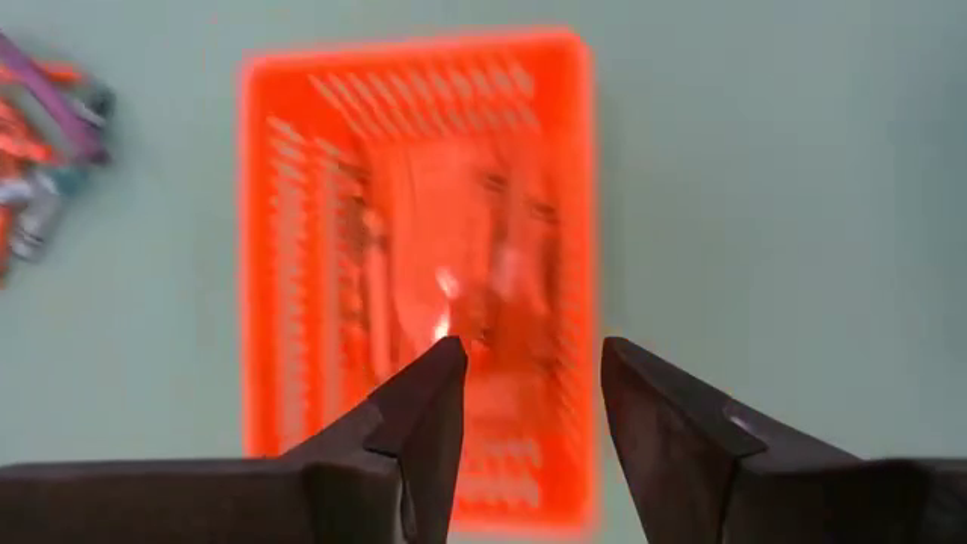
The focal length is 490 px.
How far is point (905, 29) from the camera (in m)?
0.189
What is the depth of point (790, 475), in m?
0.049
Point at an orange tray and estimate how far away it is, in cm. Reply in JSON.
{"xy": [444, 108], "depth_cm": 19.4}
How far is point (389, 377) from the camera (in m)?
0.209
